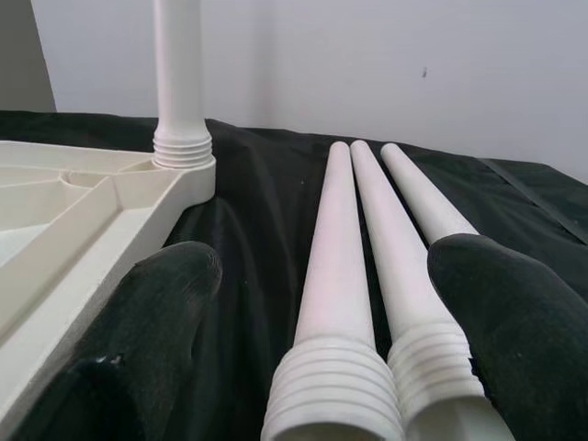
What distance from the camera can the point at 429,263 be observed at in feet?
0.325

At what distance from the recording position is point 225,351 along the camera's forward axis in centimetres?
16.3

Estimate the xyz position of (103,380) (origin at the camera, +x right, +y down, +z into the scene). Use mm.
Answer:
(-28, 24, 54)

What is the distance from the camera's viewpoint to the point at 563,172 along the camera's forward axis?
48.6 cm

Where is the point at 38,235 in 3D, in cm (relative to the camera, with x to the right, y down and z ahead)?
(-13.6, 1.0, 19.7)

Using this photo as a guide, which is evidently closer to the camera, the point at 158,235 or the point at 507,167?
the point at 158,235

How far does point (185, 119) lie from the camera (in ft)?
0.911

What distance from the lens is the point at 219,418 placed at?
0.442ft

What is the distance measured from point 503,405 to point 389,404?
0.145 ft

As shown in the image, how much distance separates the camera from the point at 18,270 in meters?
0.183

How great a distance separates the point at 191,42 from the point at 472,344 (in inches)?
10.31

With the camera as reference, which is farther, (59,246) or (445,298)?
(59,246)

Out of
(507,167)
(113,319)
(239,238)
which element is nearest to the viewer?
(113,319)

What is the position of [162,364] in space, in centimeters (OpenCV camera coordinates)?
(-2.3, 2.5, 6.4)

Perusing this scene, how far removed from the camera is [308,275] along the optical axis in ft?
0.606

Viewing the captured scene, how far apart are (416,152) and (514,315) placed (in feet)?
1.367

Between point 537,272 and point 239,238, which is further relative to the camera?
point 239,238

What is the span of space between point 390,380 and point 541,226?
0.943 ft

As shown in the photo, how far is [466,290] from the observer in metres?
0.081

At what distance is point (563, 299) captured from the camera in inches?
2.46

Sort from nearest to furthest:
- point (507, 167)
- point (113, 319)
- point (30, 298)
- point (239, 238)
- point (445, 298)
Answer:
point (113, 319) < point (445, 298) < point (30, 298) < point (239, 238) < point (507, 167)

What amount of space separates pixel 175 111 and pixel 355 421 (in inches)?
9.60

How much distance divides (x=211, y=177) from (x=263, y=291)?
0.443 feet
